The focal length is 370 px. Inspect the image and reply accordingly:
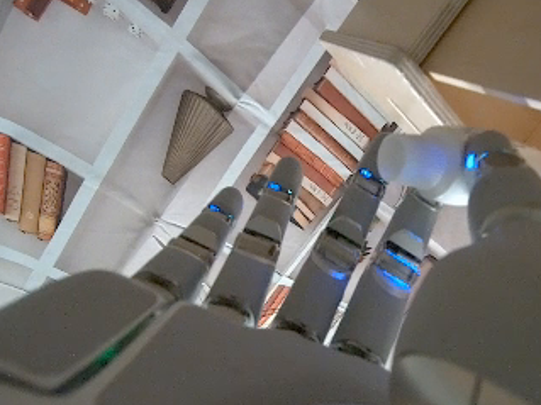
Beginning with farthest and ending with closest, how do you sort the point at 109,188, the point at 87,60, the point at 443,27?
the point at 109,188, the point at 87,60, the point at 443,27

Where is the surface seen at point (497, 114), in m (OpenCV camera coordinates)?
(0.140, -0.051, 0.215)

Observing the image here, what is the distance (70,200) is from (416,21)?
52.5 cm

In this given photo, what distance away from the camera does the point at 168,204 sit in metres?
0.589

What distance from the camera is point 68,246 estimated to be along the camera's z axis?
60.4 cm

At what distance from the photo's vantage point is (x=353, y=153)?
1.938 ft

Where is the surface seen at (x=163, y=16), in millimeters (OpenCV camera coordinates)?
(-121, -205, 508)

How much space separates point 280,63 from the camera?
0.524 metres

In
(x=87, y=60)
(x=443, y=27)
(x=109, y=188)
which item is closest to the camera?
(x=443, y=27)

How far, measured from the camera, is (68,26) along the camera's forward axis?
1.632 feet

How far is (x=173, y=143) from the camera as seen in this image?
0.563m

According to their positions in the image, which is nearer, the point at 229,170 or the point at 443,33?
the point at 443,33

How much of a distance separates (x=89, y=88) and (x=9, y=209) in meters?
0.188

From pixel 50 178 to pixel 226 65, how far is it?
271mm

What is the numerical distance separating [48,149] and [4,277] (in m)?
0.192

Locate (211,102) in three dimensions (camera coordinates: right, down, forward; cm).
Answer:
(-7.3, -12.2, 54.4)

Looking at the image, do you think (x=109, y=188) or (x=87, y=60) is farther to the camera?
(x=109, y=188)

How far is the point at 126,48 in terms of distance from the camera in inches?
20.36

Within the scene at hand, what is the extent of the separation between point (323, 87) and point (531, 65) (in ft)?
1.438

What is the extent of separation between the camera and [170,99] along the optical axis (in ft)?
1.789

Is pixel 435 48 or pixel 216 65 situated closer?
pixel 435 48

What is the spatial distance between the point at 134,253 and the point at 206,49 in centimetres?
29.4

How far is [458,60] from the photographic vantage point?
0.533 feet
